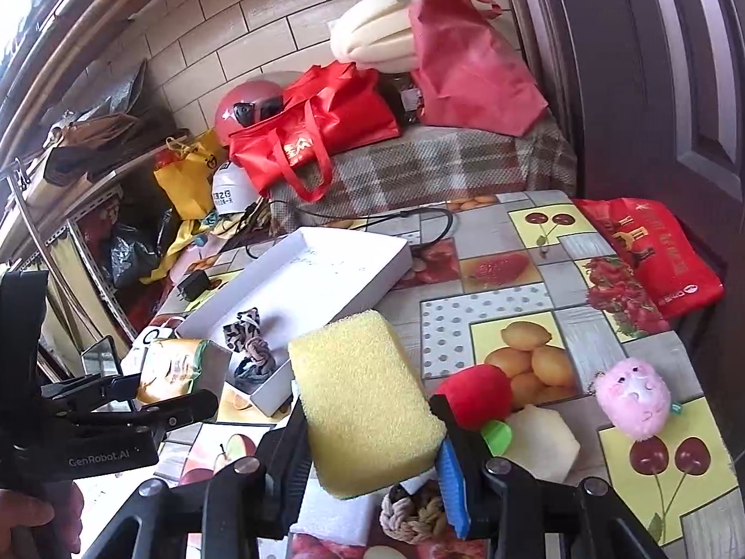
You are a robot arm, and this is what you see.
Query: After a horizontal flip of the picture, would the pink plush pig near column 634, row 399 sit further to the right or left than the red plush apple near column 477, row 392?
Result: left
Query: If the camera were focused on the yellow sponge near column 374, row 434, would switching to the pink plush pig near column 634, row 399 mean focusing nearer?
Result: no
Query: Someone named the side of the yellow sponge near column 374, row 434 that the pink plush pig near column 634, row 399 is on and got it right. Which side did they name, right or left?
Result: right
